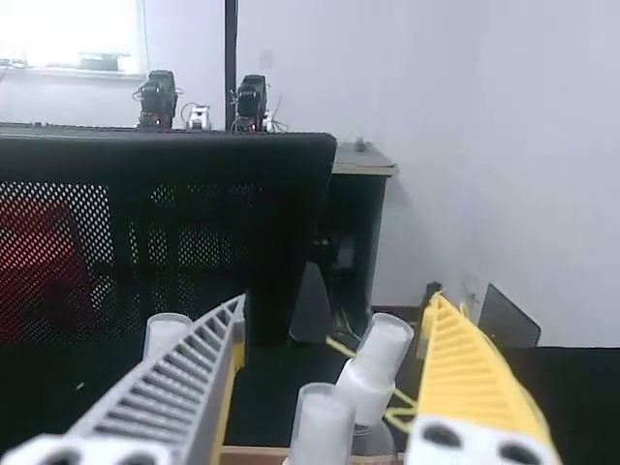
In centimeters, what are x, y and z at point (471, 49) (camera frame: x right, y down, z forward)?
(57.4, -58.8, 147.2)

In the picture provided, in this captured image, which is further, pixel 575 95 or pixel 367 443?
pixel 575 95

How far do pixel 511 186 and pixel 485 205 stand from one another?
0.463 ft

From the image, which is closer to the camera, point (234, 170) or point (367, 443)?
point (367, 443)

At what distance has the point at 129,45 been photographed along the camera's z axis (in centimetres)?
160.4

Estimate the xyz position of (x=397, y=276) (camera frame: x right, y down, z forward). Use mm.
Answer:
(380, 191, 1690)

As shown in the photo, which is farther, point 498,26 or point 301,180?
point 498,26

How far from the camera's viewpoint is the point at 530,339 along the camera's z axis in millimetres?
1176

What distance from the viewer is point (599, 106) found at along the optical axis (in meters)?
0.974

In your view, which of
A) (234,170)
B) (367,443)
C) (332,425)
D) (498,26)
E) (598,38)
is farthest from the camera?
(498,26)

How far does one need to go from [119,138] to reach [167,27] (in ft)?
4.798

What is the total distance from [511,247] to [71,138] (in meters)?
1.258

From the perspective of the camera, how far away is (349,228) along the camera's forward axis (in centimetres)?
160.9

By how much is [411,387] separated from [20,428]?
0.306 m

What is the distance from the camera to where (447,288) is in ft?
5.534

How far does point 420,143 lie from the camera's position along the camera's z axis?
1565mm

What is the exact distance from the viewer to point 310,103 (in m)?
1.574

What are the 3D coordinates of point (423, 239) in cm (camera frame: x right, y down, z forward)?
(46.8, 4.9, 164.6)

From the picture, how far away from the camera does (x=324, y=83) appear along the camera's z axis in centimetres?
155.1

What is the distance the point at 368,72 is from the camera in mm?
1525

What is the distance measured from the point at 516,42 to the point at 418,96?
0.340 meters

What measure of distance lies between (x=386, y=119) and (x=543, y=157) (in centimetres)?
55.8

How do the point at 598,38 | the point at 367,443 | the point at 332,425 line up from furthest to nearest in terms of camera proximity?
the point at 598,38 > the point at 367,443 > the point at 332,425
